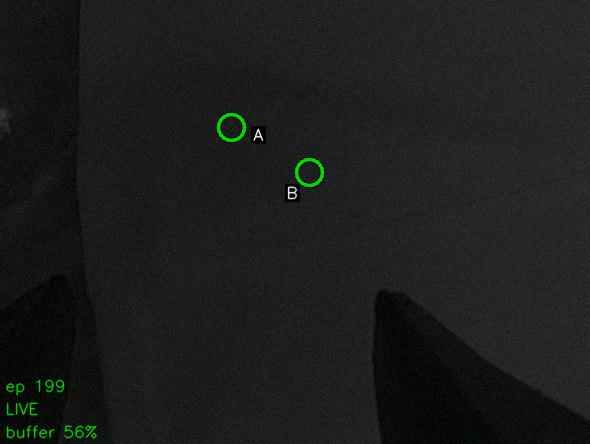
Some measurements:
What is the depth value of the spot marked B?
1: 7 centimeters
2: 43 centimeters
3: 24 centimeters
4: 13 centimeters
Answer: 3
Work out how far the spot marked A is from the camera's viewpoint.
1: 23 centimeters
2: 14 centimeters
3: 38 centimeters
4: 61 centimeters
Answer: 1
